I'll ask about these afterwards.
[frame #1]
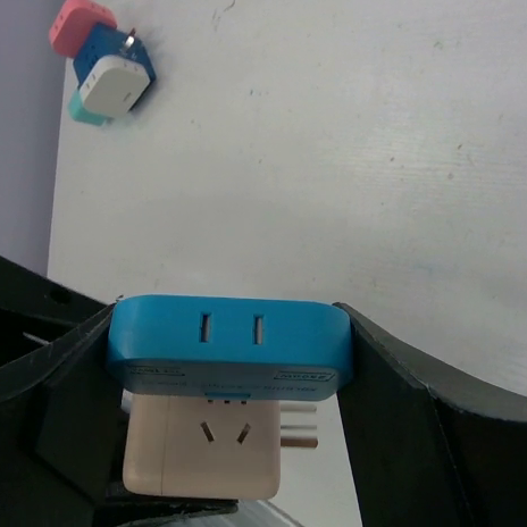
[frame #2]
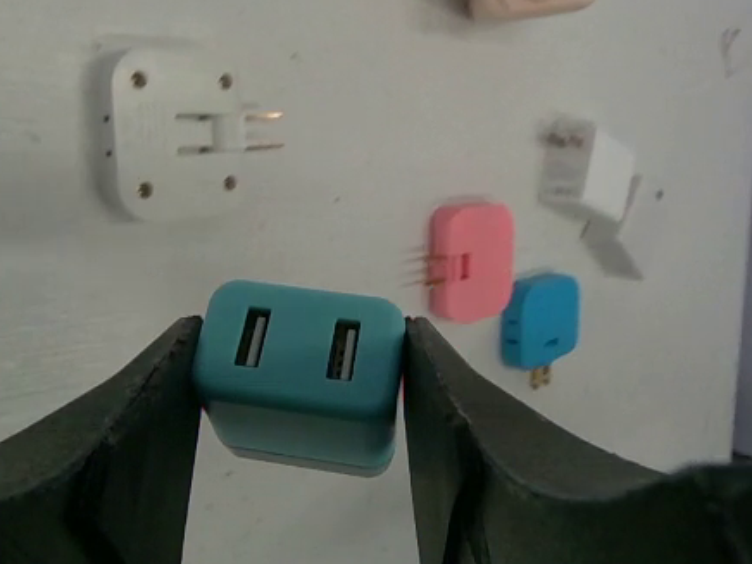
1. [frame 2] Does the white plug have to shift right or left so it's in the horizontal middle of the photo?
left
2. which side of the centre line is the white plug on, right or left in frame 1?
left
